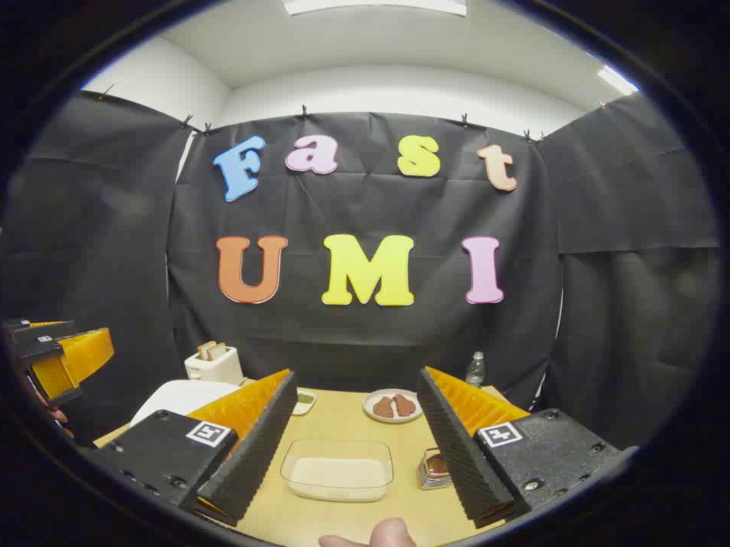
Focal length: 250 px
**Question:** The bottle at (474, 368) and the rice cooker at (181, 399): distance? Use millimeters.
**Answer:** 837 millimeters

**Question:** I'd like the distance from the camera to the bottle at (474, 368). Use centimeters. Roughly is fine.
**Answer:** 68 centimeters

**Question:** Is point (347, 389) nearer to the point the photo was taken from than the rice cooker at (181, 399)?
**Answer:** no

